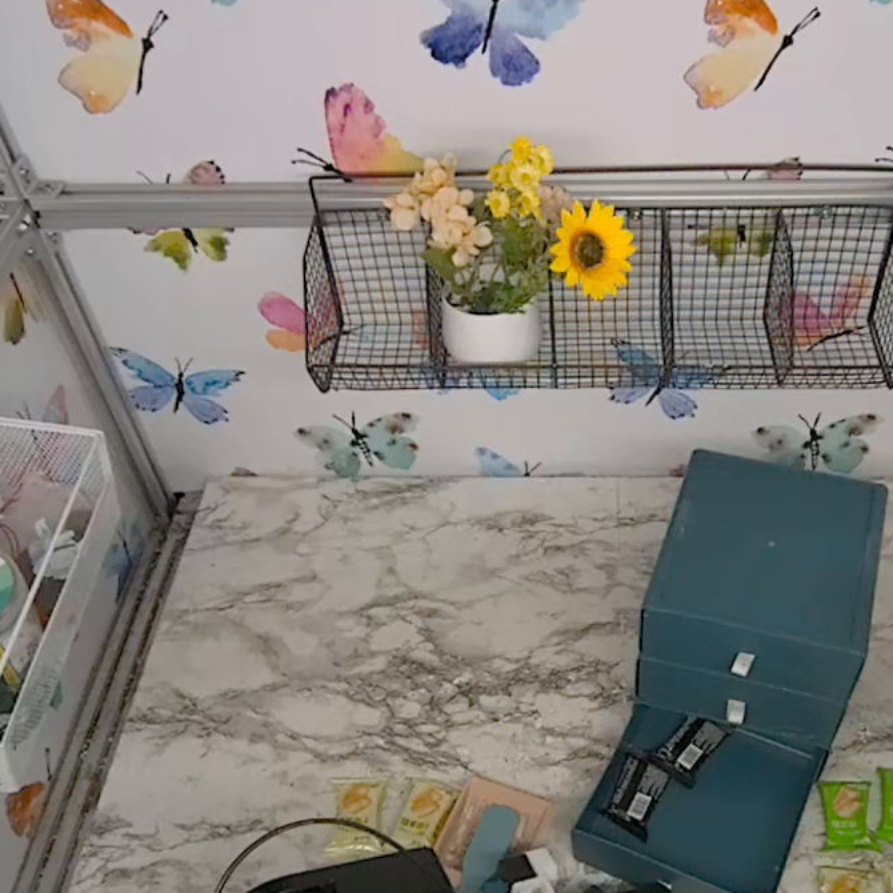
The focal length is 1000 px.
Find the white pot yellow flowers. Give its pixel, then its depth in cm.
(503, 233), 86.9 cm
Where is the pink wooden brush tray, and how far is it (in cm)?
(484, 823), 95.1 cm
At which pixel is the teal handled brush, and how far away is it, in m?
(493, 841), 0.934 m
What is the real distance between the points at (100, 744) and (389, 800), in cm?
32.6
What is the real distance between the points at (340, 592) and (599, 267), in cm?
50.1
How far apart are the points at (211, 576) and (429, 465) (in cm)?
29.3
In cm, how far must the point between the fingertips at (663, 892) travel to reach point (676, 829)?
7.8
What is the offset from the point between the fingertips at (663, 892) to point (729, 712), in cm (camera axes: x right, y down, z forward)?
6.1, -15.7, 1.7
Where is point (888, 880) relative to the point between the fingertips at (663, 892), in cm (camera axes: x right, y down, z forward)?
20.2, -0.8, 1.0
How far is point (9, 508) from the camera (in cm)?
80.3
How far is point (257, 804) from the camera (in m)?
0.97
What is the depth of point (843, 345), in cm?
112.5
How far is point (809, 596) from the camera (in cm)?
84.7
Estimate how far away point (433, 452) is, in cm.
123.5
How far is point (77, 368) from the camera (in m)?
1.08
